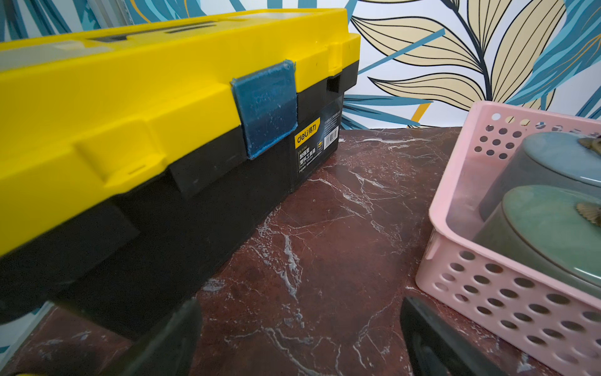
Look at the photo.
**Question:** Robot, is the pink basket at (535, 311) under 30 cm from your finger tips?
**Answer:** Yes.

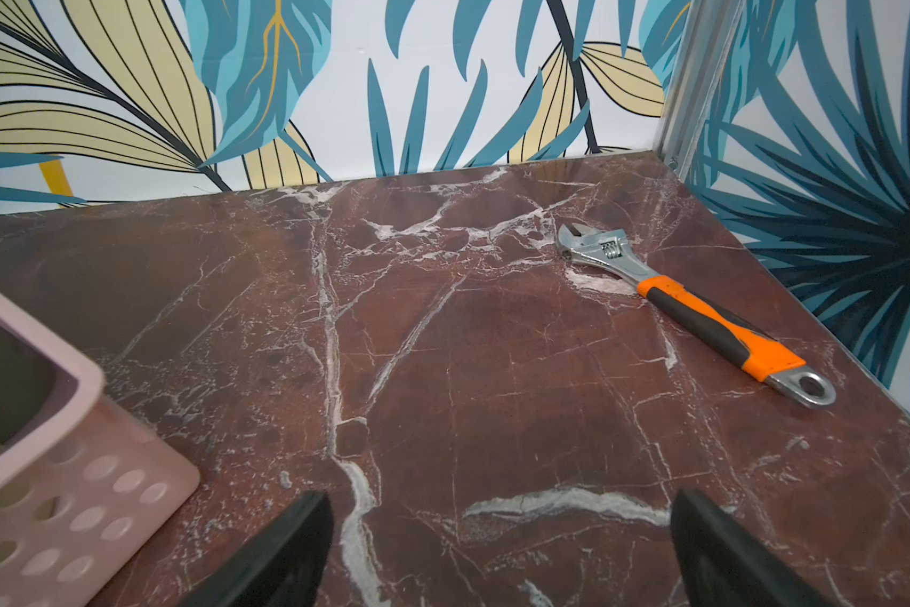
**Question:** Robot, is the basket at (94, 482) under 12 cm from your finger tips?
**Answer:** No.

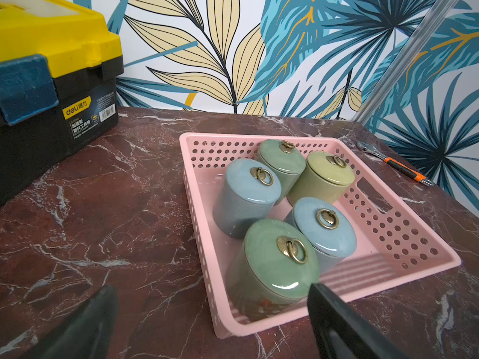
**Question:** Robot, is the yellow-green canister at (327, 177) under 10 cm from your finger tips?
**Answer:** No.

